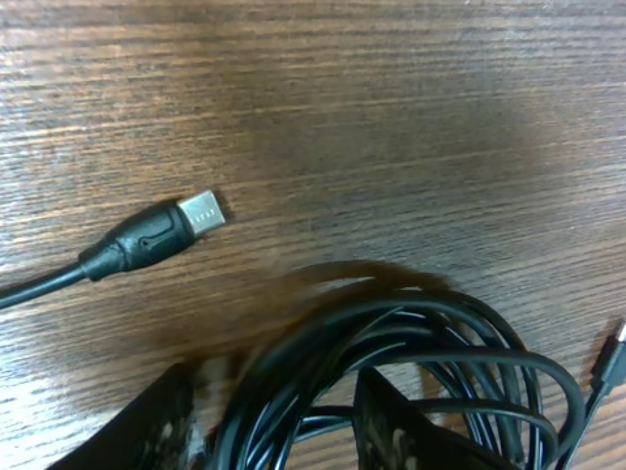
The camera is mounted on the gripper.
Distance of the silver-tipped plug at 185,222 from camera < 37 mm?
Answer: No
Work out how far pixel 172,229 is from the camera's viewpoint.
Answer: 83 mm
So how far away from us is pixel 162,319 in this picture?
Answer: 92 mm
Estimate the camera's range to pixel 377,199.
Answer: 106 mm
